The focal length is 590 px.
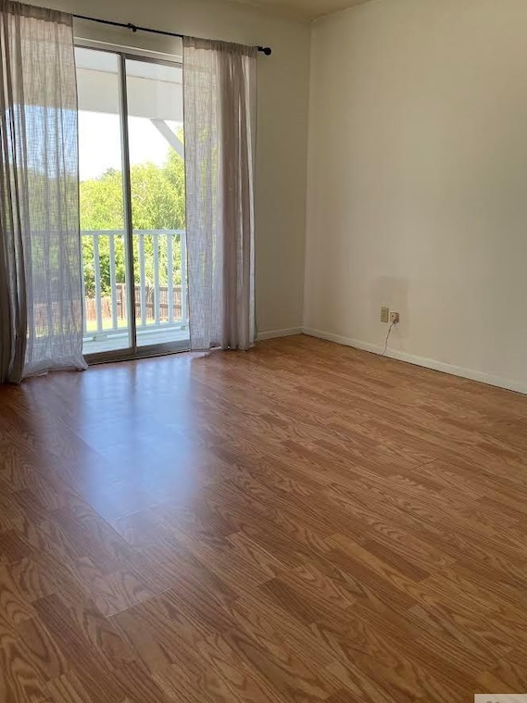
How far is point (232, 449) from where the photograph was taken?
111 inches

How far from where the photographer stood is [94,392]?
143 inches

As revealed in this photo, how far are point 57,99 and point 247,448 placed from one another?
8.03 feet

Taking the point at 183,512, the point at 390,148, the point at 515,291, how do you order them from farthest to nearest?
the point at 390,148 → the point at 515,291 → the point at 183,512

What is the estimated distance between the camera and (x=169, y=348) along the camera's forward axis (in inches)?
180

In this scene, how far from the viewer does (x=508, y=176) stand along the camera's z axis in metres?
3.57

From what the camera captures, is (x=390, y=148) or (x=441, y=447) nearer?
(x=441, y=447)

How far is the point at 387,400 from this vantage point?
3550mm

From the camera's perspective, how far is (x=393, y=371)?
416 cm

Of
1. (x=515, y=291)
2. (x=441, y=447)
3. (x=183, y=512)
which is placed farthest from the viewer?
(x=515, y=291)

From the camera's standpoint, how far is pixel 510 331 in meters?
3.71

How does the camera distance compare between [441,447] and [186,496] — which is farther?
[441,447]

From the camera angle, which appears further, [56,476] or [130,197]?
[130,197]

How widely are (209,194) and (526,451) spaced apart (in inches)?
108

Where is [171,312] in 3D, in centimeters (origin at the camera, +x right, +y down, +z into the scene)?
(-84, -36, 538)

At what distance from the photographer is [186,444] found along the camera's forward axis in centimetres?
288

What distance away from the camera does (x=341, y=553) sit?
1996 millimetres

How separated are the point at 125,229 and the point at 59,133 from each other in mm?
770

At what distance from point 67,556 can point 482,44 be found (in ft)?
12.0

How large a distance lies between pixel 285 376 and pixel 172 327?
1734 mm

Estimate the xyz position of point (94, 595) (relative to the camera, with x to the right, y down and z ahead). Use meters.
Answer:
(-0.50, 0.72, 1.77)

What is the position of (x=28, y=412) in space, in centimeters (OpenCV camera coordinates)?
(-129, 34, 326)

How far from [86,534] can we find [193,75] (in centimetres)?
326
